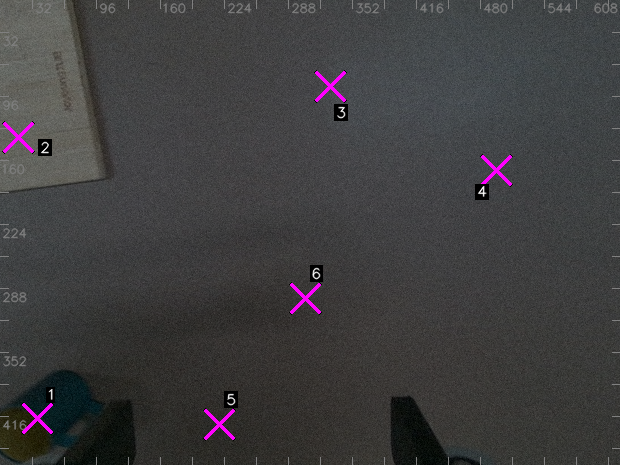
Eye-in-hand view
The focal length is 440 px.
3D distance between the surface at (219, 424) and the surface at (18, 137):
46.0 cm
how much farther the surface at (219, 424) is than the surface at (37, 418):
9.7 cm
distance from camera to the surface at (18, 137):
52.6 cm
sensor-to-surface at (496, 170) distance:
52.0 cm
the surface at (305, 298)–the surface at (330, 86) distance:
26.2 cm
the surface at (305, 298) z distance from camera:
56.2 cm
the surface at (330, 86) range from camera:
51.4 cm
